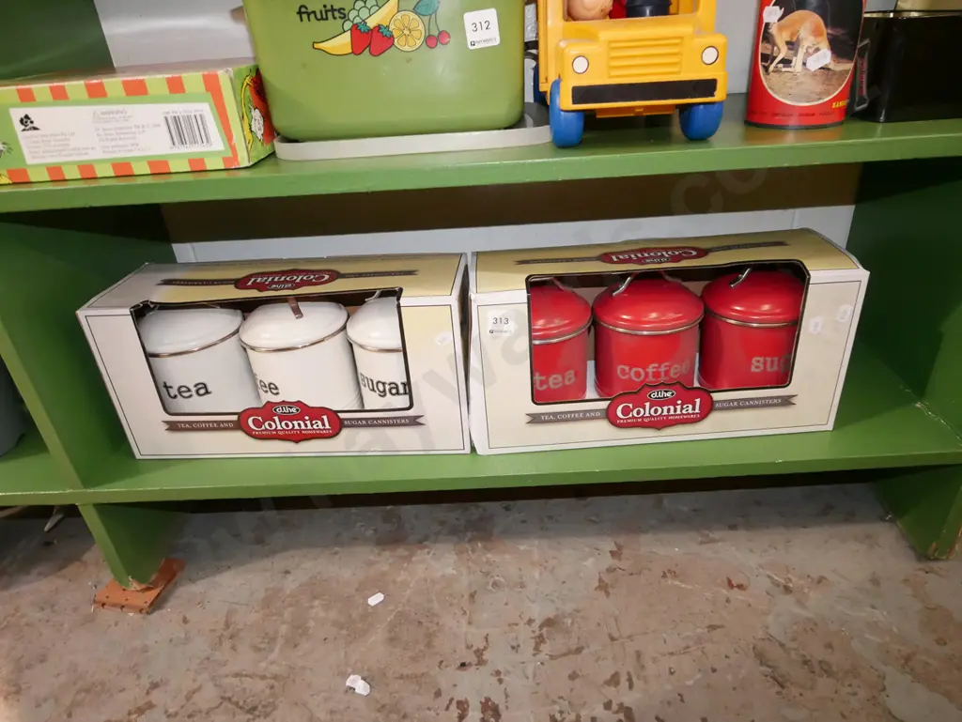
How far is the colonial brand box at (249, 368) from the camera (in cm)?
65.6
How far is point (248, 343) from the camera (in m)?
0.59
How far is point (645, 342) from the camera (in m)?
0.58
